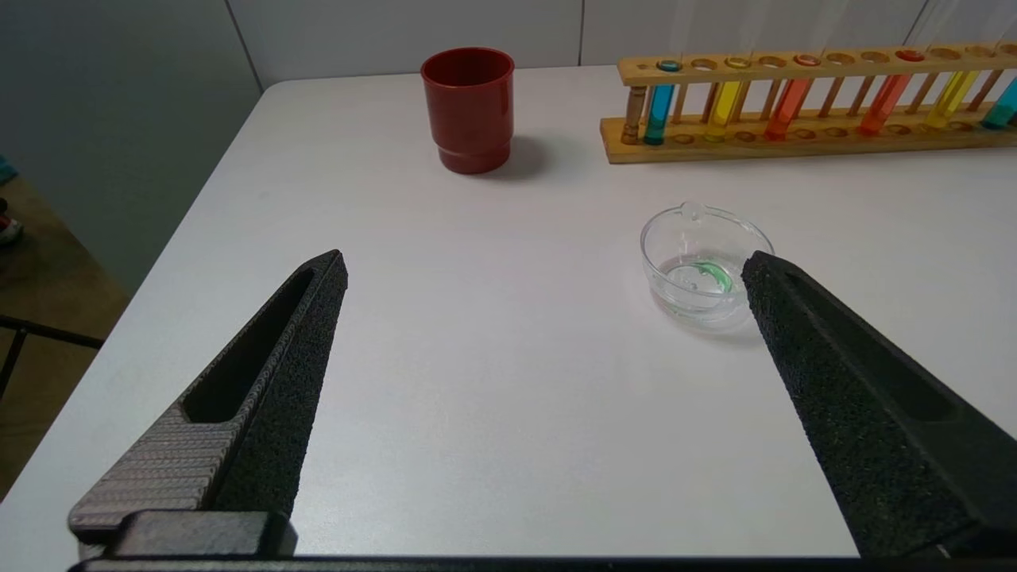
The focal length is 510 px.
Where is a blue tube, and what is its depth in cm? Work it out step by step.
Position in the image: (665, 90)
Edge pixels: (652, 145), (664, 84)
Span in the image = sqrt((664 - 652)^2 + (145 - 84)^2) = 62 px
Real span: about 5.8 cm
Depth = focal length * real span / span in the image = 510 * 5.8 / 62 = 47.7 cm
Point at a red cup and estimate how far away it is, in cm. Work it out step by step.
Position in the image: (467, 72)
Edge pixels: (467, 48), (467, 173)
Span in the image = 173 - 48 = 125 px
Real span: about 11.4 cm
Depth = focal length * real span / span in the image = 510 * 11.4 / 125 = 46.5 cm
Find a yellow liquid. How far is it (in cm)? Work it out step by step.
Position in the image: (962, 78)
Edge pixels: (933, 127), (967, 71)
Span in the image = sqrt((967 - 933)^2 + (127 - 71)^2) = 66 px
Real span: about 5.6 cm
Depth = focal length * real span / span in the image = 510 * 5.6 / 66 = 43.3 cm
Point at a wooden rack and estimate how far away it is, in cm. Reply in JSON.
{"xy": [824, 133], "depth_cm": 49.3}
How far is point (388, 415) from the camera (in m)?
0.318
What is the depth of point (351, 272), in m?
0.403
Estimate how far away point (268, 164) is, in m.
0.510
